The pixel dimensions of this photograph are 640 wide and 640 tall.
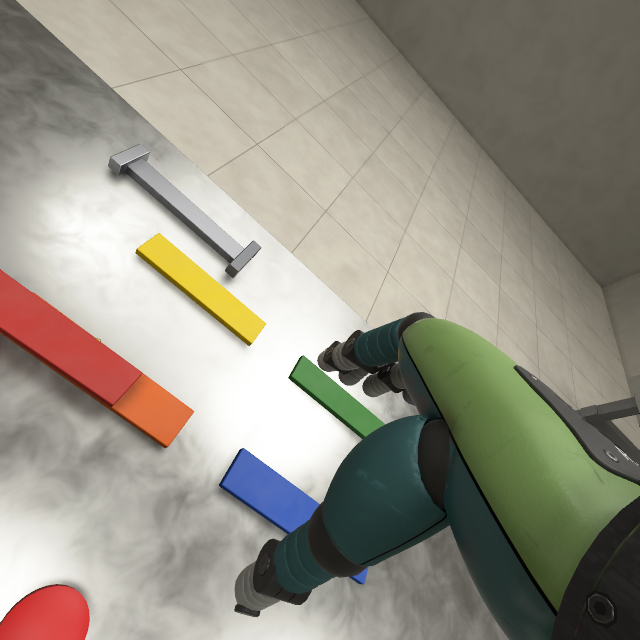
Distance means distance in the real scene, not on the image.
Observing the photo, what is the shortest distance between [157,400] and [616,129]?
6.572 metres

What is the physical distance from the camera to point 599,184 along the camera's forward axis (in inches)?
209.43

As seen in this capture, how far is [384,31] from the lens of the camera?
5105mm

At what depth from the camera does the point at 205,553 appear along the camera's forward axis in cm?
47.4

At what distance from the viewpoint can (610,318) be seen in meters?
5.683

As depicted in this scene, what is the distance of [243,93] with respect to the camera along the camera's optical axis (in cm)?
248.6

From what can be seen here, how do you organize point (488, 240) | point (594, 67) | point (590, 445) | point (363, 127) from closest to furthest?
point (590, 445) < point (363, 127) < point (488, 240) < point (594, 67)

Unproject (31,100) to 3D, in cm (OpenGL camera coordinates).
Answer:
(-47.5, 36.1, -60.4)

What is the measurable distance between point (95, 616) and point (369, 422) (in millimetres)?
481

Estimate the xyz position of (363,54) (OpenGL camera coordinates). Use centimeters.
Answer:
(50.4, 307.8, -425.3)

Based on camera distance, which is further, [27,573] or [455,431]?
[27,573]

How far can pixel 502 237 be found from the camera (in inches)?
171.45

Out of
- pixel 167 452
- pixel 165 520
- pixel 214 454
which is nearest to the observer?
pixel 165 520

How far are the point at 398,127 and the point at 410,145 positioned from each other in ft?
0.777

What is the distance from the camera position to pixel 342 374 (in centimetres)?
22.4

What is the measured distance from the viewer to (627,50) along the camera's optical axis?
4370 mm

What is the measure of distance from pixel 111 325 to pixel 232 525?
0.329m

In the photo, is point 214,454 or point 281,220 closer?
point 214,454

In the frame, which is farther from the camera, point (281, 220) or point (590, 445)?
point (281, 220)

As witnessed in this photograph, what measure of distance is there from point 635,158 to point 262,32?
5.148 m

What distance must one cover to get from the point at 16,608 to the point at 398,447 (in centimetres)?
46.2

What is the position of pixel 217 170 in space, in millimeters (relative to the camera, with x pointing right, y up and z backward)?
(-564, 823, -2021)

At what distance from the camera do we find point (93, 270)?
21.44 inches
